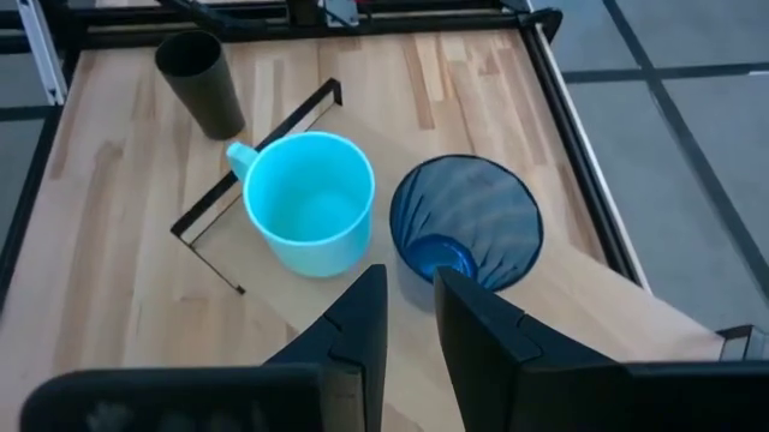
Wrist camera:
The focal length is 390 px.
Q: Along the approach direction, how far is the teal mug past the fingertips (metres)? Just the number.
A: 0.206
Q: Looking at the image, how far left or right of the fingertips is the handle at (x=242, y=155) (metres)? Just the number. Use signs: + is left.
A: 0.112
Q: Give me the side offset to the teal mug, measured from the fingertips. Use metres. Just the number. Positive means left.
A: 0.072
